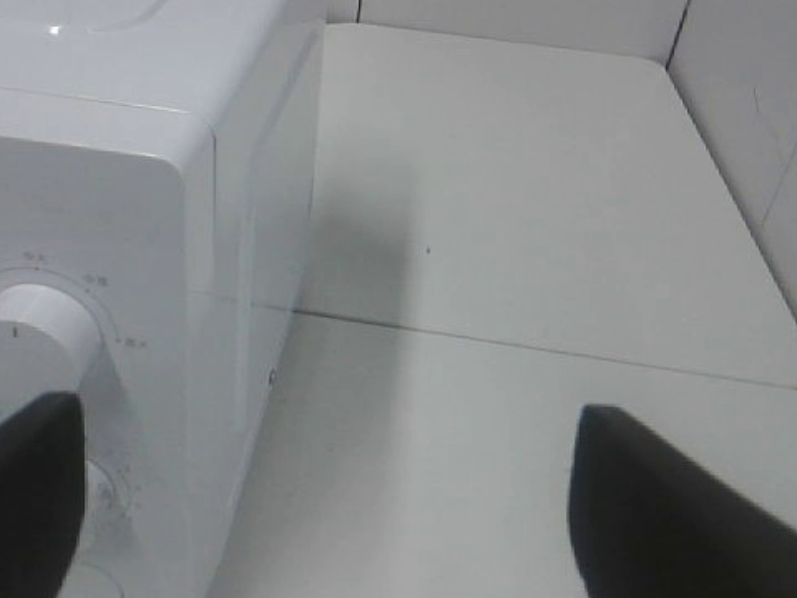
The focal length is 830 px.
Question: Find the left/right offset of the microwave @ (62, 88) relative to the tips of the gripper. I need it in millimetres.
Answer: left 79

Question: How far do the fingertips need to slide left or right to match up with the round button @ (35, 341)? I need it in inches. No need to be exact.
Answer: left 3

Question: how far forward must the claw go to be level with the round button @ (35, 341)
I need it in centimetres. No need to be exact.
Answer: 12

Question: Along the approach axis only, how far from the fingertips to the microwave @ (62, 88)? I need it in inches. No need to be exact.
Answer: 6

